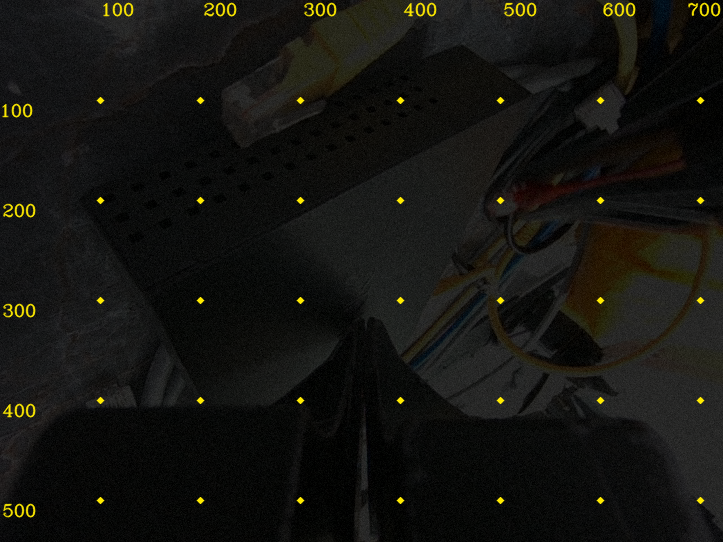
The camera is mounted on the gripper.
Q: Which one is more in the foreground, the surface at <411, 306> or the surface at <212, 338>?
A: The surface at <212, 338>.
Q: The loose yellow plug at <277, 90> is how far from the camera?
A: ~3.3 inches.
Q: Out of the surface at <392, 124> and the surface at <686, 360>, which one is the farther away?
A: The surface at <686, 360>.
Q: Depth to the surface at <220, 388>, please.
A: ~4.6 inches.
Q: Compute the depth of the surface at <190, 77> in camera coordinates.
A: ~3.4 inches.
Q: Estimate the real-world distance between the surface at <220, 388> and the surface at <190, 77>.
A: ~3.0 inches.
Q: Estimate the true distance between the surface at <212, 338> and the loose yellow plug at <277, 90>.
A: ~2.0 inches.
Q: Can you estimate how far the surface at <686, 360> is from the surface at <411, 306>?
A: ~14.9 inches.
